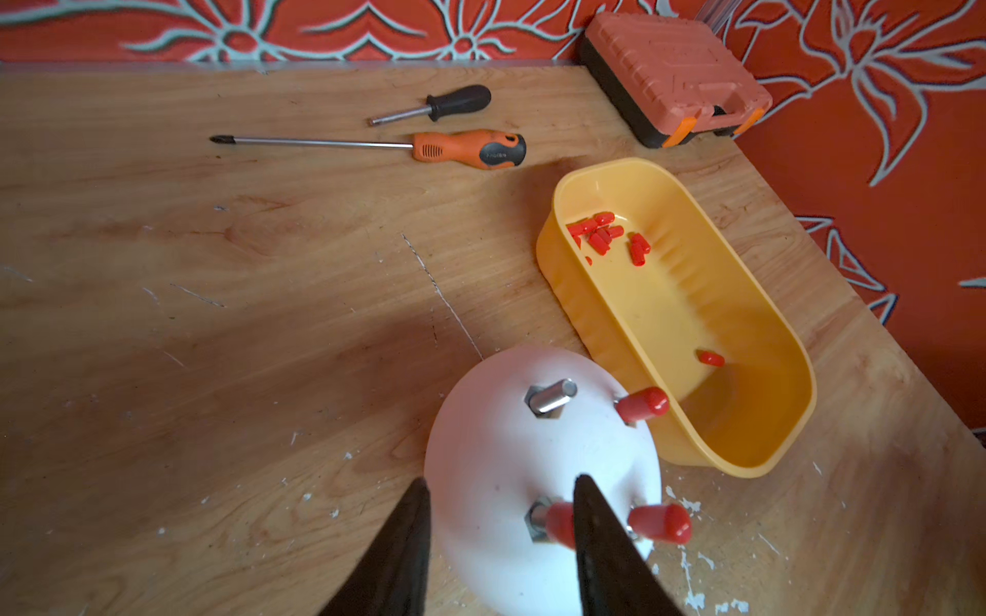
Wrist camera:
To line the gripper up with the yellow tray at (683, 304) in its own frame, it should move 19 cm to the right and 8 cm down.
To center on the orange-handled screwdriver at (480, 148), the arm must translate left.
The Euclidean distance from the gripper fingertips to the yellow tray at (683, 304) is 32 cm.
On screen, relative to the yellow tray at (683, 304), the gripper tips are lower.
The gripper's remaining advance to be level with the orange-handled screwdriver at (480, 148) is 28 cm.
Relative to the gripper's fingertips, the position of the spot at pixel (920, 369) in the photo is higher.
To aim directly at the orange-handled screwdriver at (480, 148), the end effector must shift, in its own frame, up.
